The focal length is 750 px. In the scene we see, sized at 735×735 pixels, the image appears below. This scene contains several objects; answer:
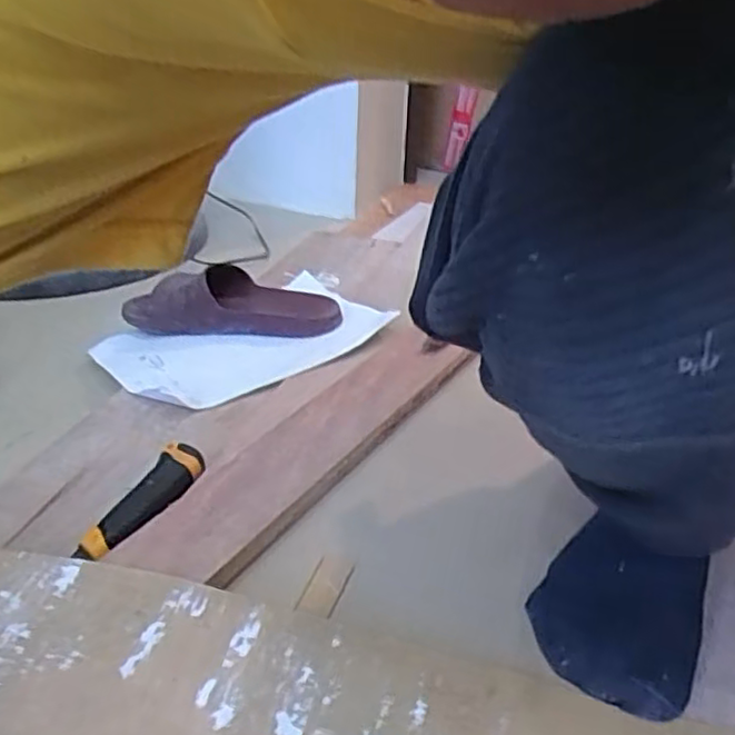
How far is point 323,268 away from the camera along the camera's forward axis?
1016 millimetres

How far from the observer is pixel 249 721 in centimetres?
39.2

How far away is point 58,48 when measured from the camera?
22.0 cm

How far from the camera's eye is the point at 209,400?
0.71 meters

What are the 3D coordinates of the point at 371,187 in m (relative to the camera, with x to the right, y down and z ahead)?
(0.008, -0.312, 1.303)

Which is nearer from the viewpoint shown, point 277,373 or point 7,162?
point 7,162

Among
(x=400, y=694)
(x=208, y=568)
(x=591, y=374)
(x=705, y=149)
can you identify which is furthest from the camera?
(x=208, y=568)

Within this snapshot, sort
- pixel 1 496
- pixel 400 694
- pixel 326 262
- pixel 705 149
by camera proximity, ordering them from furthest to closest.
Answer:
pixel 326 262
pixel 1 496
pixel 400 694
pixel 705 149

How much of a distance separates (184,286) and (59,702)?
19.75 inches

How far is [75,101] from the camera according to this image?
0.23 meters

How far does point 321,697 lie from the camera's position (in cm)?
40.7

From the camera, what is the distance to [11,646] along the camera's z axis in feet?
1.39

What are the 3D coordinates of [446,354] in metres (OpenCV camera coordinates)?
(0.078, -0.013, 0.743)

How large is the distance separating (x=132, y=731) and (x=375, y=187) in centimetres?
106.7

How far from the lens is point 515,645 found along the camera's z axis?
18.12 inches

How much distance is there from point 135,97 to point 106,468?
43.2 centimetres

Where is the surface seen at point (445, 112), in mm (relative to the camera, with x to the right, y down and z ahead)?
(156, -510, 1510)

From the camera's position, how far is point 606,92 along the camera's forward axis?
0.632ft

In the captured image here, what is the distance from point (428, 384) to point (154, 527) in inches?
11.31

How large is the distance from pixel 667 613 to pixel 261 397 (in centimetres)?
40.2

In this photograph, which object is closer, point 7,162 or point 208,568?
point 7,162

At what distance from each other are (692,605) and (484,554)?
0.13 m

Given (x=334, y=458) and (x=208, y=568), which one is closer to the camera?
(x=208, y=568)
